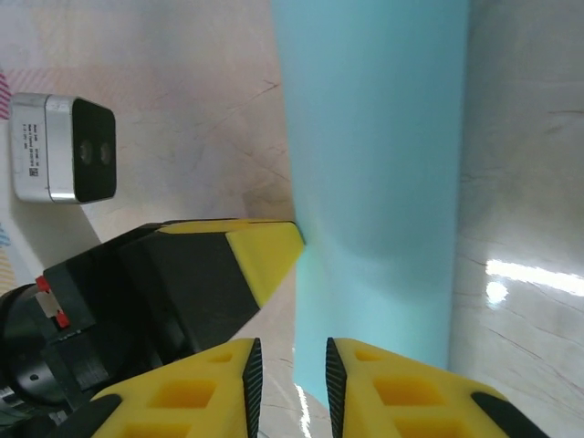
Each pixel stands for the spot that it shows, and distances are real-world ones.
pixel <431, 48> to pixel <195, 206> dist ... 6.9 inches
pixel <325, 46> to pixel <464, 191> dist ... 2.8 inches
pixel <113, 118> to pixel <251, 307> dist ... 4.5 inches
farthest of pixel <493, 196> and pixel <325, 46> ... pixel <325, 46>
depth to pixel <113, 118> ... 6.8 inches
nearest pick (pixel <464, 191>, pixel <195, 206>) ... pixel <464, 191>
distance from camera to pixel <431, 48> ... 4.3 inches
